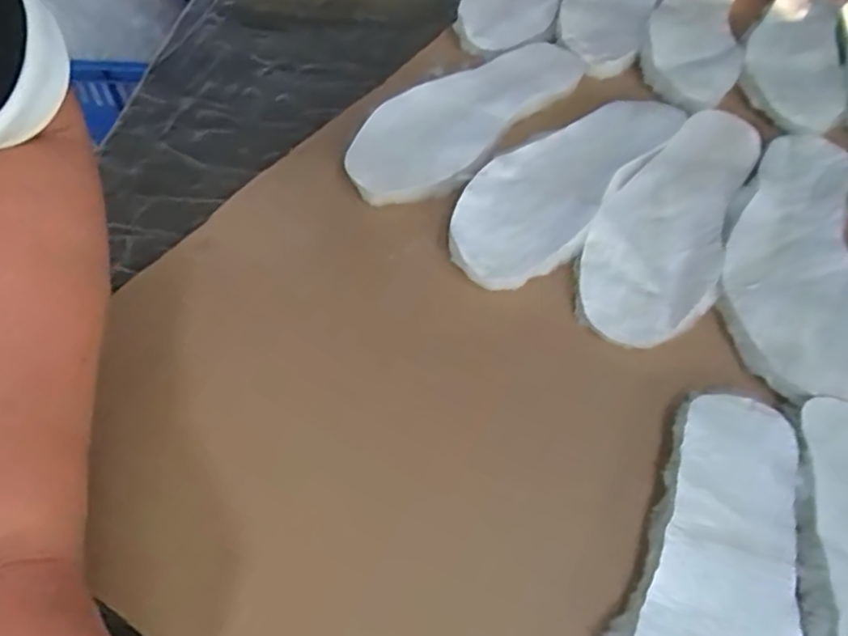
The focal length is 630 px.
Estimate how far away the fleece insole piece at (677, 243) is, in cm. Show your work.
Edge pixels: (701, 110), (628, 345)
True size ≈ 17.7 cm
Apparent size = √((701 − 628)² + (345 − 110)²) = 246 px
Distance = focal length × true size ÷ apparent size = 630 × 17.7 ÷ 246 = 45.3 cm
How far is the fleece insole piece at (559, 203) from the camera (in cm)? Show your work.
Edge pixels: (474, 282), (656, 101)
True size ≈ 18.9 cm
Apparent size = √((656 − 474)² + (282 − 101)²) = 257 px
Distance = focal length × true size ÷ apparent size = 630 × 18.9 ÷ 257 = 46.3 cm
